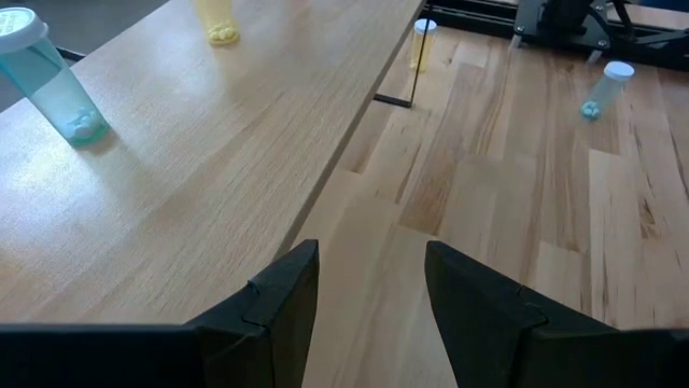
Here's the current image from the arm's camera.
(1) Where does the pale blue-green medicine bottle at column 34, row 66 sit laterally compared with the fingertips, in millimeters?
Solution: About 154 millimeters left, I think.
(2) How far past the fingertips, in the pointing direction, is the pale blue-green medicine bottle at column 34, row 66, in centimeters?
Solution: Still 7.3 centimeters.
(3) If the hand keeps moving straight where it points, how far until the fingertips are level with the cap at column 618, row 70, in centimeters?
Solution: 30.4 centimeters along the approach axis.
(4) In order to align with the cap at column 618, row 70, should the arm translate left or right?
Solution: Right, I think.
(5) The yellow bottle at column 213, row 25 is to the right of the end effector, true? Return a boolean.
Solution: False
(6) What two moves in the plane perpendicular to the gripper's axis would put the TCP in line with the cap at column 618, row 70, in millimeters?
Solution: Go 284 millimeters right and 57 millimeters up.
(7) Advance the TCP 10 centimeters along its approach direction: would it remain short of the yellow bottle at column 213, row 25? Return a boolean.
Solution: True
